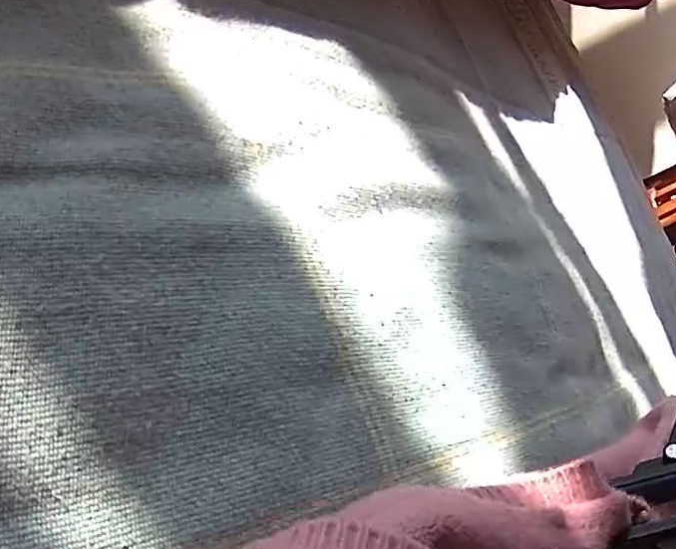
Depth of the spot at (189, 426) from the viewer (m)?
0.183 m

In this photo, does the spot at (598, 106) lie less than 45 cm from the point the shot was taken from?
no

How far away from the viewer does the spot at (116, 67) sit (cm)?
22.3 cm

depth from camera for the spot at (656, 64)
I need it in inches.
63.2 in

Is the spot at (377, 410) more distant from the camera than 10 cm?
yes

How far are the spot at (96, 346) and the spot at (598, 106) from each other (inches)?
25.0 in

